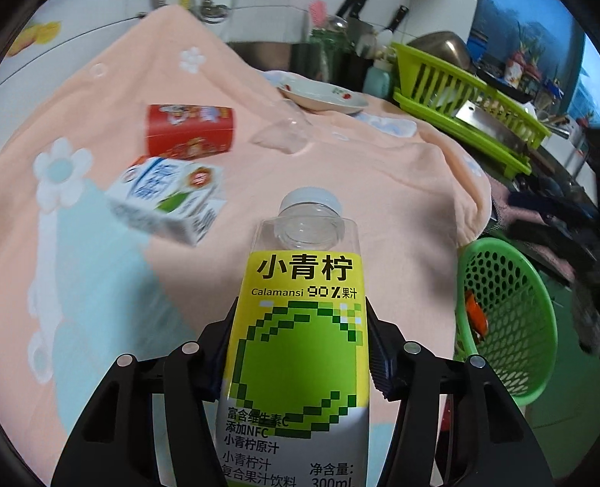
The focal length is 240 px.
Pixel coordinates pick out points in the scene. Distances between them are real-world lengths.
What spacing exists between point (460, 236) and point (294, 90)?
1.371 ft

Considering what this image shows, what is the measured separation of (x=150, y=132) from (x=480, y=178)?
1.542 feet

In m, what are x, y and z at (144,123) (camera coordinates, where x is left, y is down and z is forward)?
(0.164, -0.125, 0.184)

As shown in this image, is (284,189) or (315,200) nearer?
(315,200)

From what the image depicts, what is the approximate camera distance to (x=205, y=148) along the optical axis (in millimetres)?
242

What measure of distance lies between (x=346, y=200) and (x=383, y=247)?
0.06 metres

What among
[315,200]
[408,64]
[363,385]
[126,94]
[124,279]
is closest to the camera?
[363,385]

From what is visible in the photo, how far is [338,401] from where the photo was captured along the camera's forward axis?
6.3cm

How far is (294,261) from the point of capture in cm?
9.9

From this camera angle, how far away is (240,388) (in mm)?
67

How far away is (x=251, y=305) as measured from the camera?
0.09 m

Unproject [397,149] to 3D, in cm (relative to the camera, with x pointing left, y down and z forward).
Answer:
(-14.2, -13.9, 30.7)

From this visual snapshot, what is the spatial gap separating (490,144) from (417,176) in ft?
0.97

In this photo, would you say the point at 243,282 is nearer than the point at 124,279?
Yes

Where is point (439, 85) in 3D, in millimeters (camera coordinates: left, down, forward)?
(-272, -309, 324)

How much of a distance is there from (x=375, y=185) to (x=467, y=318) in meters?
0.19

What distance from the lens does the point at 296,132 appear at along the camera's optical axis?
0.916 ft

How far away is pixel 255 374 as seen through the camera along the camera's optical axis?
0.07 metres

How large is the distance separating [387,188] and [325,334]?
0.733 ft

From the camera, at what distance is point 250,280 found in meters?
0.10

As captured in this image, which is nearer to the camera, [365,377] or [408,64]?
[365,377]

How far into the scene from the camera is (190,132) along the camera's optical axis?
0.21 metres

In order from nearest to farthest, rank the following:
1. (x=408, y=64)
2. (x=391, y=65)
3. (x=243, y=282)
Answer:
(x=243, y=282), (x=408, y=64), (x=391, y=65)
